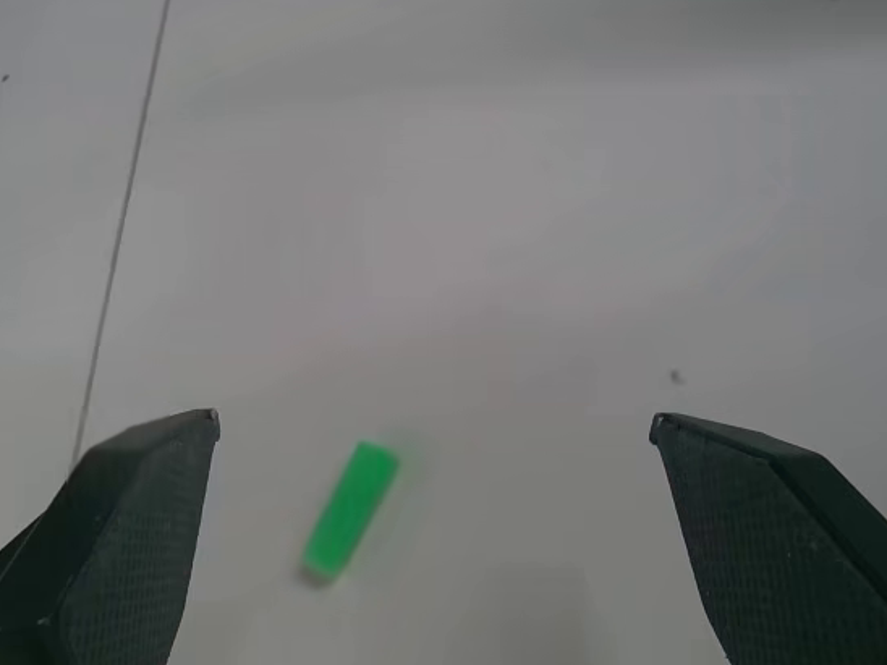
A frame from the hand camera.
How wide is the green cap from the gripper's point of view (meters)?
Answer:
0.012 m
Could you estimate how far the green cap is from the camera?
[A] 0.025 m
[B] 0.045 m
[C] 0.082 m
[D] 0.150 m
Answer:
[D]
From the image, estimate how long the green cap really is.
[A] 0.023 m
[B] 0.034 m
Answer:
[B]
